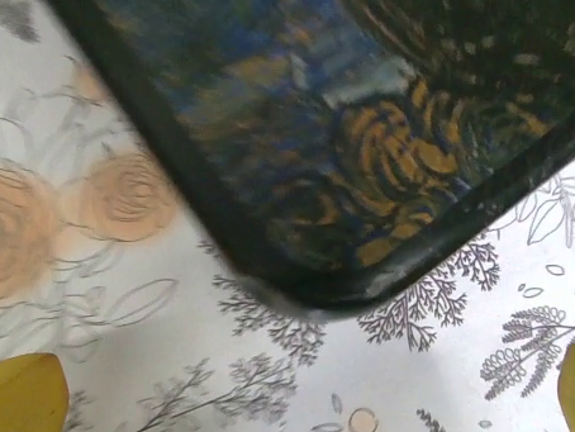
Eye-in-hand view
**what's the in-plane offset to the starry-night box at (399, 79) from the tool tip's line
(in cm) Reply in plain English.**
Getting the TCP in line with the starry-night box at (399, 79) takes 1.1 centimeters to the right and 5.7 centimeters up.

